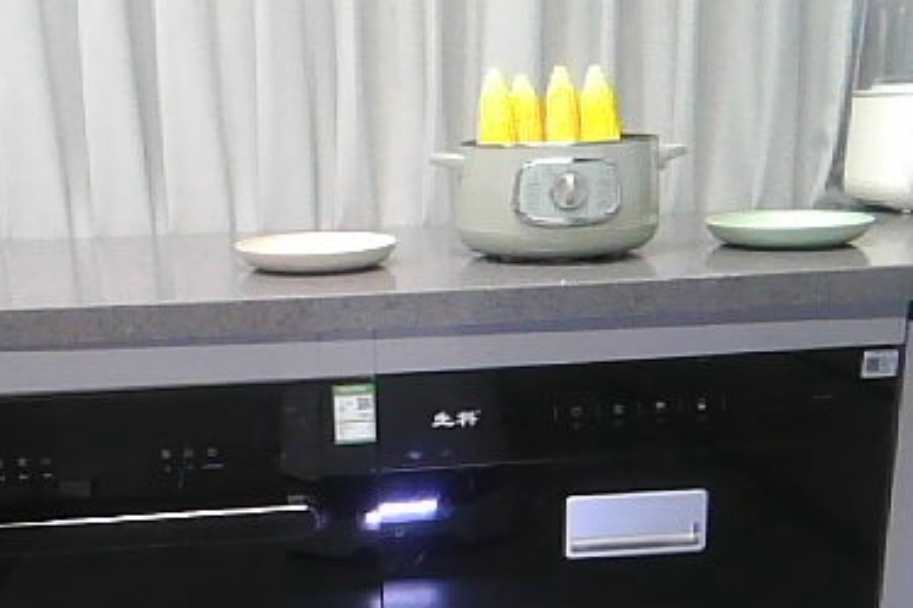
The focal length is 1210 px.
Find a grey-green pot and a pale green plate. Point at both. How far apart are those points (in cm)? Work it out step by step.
Grey-green pot: at (560, 201), depth ≈ 135.3 cm
Pale green plate: at (789, 228), depth ≈ 142.0 cm
Offset in the image plane ≈ 27.8 cm
Depth offset = 142.0 − 135.3 = 6.7 cm
Straight-line distance = √(offset in the image plane² + depth offset²) = √(27.8² + 6.7²) = 28.6 cm
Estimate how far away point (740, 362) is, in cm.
133.1
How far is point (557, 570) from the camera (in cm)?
139.0
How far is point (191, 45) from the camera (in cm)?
176.8
